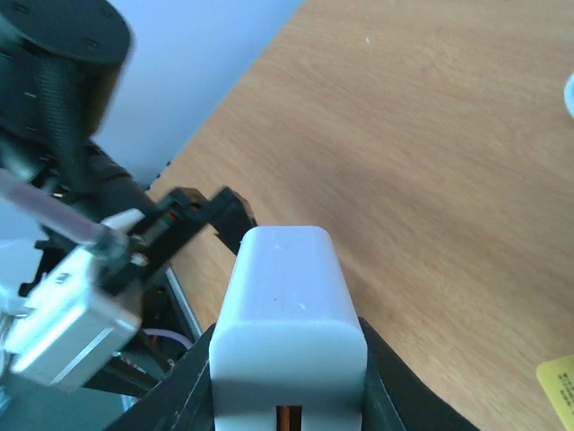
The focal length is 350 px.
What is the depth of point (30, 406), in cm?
52.7
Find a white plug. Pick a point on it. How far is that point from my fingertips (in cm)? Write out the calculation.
Where the fingertips would meet: pixel (286, 337), depth ≈ 9.5 cm
White plug: pixel (288, 347), depth ≈ 6.6 cm
Forward = object depth - fingertip depth = 6.6 - 9.5 = -2.9 cm
Right of the fingertips ≈ 0.0 cm
Down from the fingertips ≈ -0.9 cm
Straight-line distance = sqrt(forward^2 + right^2 + down^2) = sqrt((-2.9)^2 + 0.0^2 + (-0.9)^2) = 3.0 cm
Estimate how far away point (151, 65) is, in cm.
58.2
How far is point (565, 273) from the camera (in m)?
0.23
